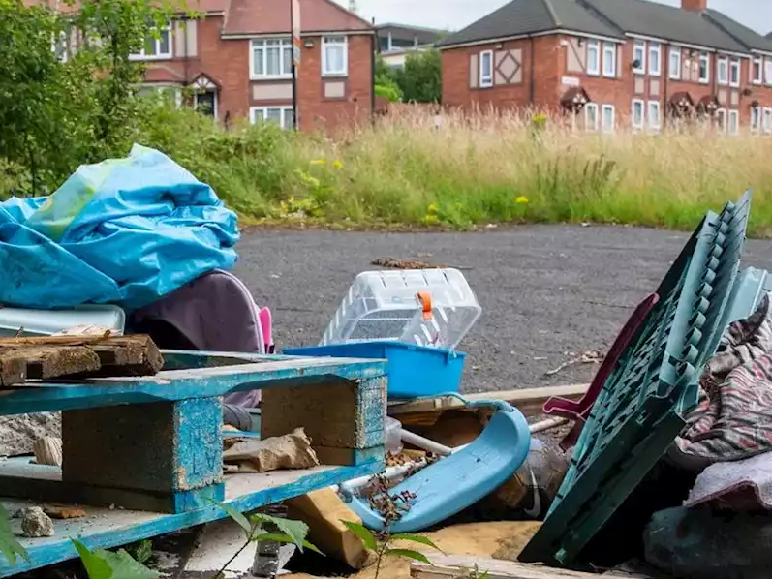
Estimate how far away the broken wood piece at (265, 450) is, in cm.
229.5
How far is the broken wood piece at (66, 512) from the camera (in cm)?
190.5
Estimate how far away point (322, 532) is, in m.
2.439
